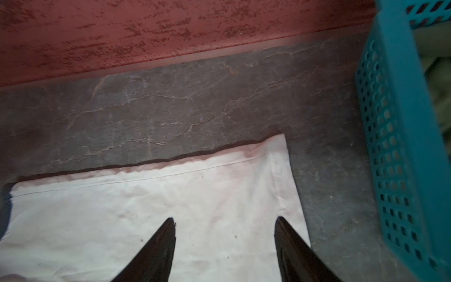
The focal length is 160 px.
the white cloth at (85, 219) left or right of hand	left
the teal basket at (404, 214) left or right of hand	right
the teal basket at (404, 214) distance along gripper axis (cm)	1.7
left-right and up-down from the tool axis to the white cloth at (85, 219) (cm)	left: 19.8, down: 11.6
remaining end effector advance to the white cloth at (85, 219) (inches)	3.8
